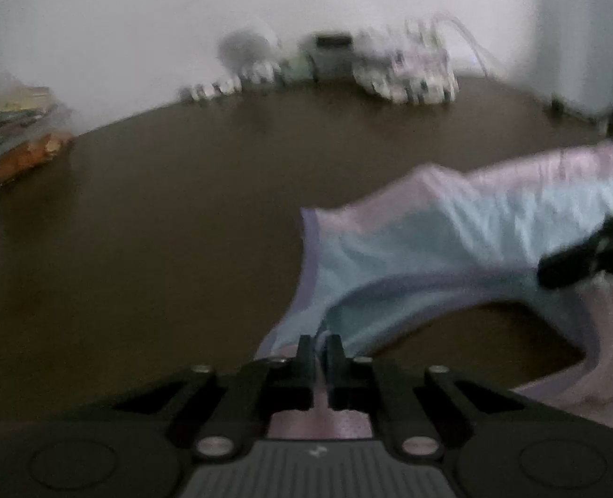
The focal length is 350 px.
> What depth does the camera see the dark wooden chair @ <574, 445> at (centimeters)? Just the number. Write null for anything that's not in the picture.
null
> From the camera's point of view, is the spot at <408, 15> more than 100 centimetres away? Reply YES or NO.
NO
